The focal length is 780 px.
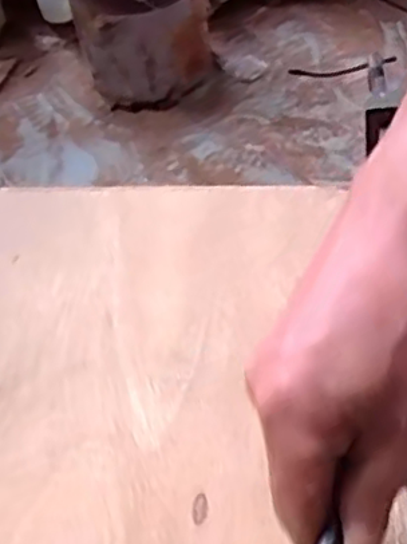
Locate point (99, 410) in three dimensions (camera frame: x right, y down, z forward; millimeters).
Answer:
(-57, 75, 443)

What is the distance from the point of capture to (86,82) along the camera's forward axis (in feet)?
5.39

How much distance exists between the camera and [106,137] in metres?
1.56

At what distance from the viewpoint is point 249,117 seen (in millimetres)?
1563

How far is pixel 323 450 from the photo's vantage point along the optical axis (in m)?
0.27

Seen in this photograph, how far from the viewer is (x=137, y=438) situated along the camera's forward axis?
432mm

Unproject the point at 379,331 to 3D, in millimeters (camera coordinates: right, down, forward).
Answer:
(61, 20, 267)

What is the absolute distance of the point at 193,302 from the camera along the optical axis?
1.575 ft

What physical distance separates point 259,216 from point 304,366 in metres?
0.25

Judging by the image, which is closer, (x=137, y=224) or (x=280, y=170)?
(x=137, y=224)

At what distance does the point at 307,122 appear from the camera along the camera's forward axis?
1556 mm

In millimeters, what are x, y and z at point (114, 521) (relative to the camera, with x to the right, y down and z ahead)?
(-44, 124, 408)

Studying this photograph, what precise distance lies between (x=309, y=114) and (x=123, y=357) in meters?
1.20

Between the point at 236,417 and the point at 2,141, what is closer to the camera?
the point at 236,417

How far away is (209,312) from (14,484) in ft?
0.47

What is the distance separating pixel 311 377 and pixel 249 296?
21.1 cm

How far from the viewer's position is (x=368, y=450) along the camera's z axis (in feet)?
0.90

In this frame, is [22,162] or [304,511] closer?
[304,511]

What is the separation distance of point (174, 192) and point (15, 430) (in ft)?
0.61

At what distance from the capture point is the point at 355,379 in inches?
10.49

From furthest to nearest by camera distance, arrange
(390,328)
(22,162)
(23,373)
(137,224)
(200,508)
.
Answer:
1. (22,162)
2. (137,224)
3. (23,373)
4. (200,508)
5. (390,328)

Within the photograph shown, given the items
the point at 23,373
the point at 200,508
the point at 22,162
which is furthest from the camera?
the point at 22,162

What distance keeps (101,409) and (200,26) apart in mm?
1268
